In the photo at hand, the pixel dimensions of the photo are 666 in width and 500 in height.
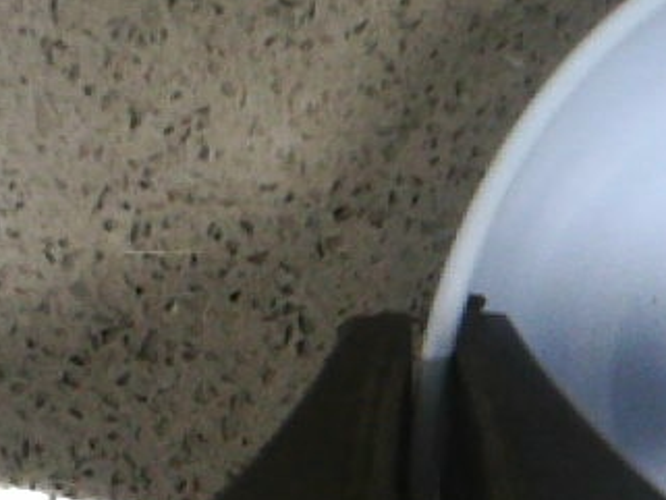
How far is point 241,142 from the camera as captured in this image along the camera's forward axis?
0.162 metres

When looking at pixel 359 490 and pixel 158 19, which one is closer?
pixel 359 490

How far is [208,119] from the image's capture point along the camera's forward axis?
16.2 cm

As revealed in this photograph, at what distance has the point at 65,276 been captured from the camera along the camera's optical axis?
6.33 inches

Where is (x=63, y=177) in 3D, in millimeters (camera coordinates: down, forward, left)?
(-11, 160, 41)

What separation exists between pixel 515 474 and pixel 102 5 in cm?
10.8

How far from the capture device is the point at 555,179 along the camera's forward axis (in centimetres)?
13.9

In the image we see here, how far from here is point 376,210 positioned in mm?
163

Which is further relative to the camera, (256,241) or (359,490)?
(256,241)

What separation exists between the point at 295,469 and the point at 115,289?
8.2 cm

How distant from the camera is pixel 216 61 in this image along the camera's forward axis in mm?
161

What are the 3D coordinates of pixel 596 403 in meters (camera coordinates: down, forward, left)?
(0.024, 0.160, -0.041)

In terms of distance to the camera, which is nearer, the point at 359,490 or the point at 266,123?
the point at 359,490

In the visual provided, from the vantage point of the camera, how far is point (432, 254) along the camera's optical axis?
0.539 ft

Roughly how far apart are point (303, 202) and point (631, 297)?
0.054 meters

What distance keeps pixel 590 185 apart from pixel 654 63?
0.021m

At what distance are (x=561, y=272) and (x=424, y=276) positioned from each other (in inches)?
0.95

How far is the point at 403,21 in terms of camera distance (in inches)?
6.42

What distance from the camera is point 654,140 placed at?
5.71 inches

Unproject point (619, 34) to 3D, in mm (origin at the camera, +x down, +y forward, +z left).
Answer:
(-24, 109, -32)

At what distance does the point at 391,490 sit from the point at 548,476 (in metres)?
0.017
